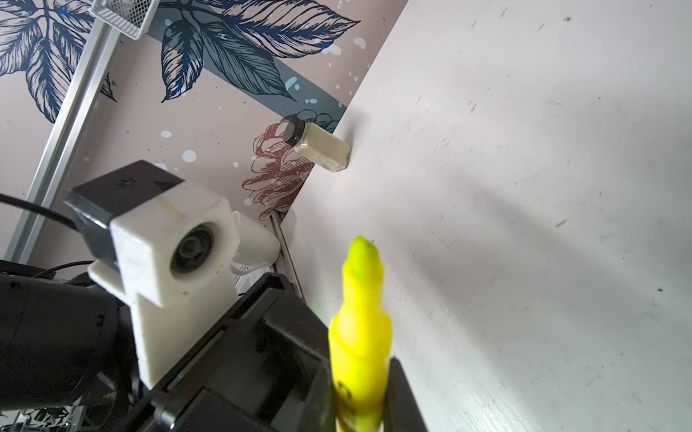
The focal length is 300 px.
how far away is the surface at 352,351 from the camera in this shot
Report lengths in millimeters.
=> 67
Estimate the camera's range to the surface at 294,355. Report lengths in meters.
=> 0.155
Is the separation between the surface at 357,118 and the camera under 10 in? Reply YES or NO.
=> NO
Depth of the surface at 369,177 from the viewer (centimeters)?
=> 44.4
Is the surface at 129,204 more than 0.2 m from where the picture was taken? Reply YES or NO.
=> NO
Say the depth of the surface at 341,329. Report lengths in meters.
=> 0.068
